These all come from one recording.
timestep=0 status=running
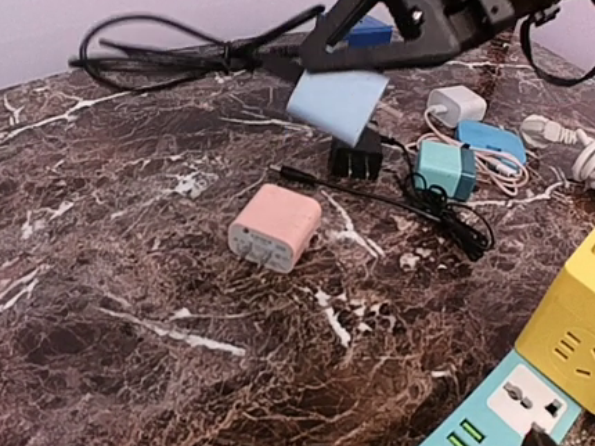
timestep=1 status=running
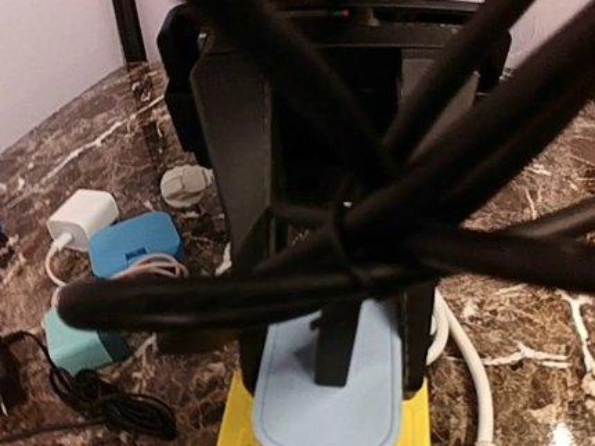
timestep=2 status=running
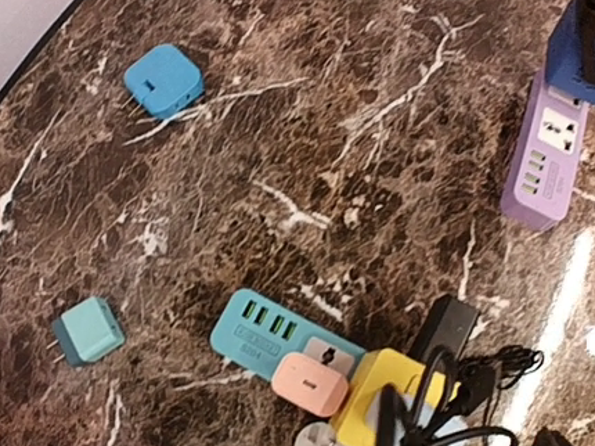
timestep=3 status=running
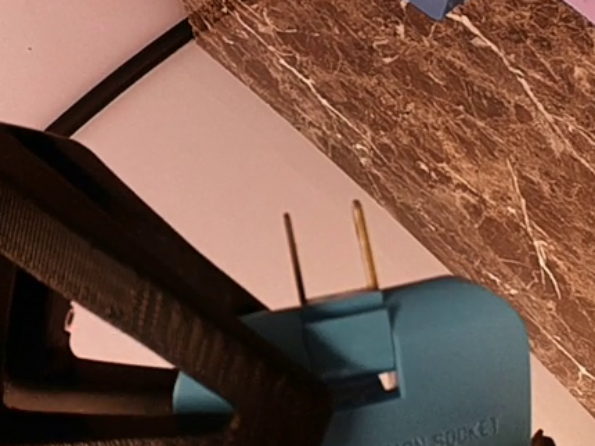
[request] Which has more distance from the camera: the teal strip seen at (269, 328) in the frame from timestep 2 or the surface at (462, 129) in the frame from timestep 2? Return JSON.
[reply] {"answer": "surface at (462, 129) in the frame from timestep 2"}
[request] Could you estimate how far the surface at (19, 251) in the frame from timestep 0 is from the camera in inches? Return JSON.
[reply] {"answer_in": 10.5}
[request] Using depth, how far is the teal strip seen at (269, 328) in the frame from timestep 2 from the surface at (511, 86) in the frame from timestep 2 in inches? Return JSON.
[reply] {"answer_in": 12.0}
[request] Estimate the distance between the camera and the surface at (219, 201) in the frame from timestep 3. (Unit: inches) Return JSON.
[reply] {"answer_in": 27.5}
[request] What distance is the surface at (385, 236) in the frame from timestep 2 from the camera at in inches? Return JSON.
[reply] {"answer_in": 14.3}
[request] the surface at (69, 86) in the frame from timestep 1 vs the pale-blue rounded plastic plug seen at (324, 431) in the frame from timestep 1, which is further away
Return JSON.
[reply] {"answer": "surface at (69, 86) in the frame from timestep 1"}
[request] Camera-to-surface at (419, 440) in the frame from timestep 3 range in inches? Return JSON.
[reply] {"answer_in": 3.0}
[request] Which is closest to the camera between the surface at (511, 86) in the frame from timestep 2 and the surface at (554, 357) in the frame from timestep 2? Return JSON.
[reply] {"answer": "surface at (554, 357) in the frame from timestep 2"}
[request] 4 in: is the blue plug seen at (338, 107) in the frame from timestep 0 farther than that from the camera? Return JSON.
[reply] {"answer": true}
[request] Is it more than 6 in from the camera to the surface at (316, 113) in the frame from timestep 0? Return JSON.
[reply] {"answer": true}
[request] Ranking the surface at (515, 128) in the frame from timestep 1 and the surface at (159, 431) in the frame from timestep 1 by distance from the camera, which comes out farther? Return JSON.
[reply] {"answer": "surface at (159, 431) in the frame from timestep 1"}
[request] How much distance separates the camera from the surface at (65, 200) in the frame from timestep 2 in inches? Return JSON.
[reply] {"answer_in": 15.2}
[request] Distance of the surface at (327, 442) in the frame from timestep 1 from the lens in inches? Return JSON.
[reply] {"answer_in": 3.0}
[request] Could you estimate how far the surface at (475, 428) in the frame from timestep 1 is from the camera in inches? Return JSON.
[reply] {"answer_in": 8.0}
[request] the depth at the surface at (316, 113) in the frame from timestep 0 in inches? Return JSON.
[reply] {"answer_in": 9.6}
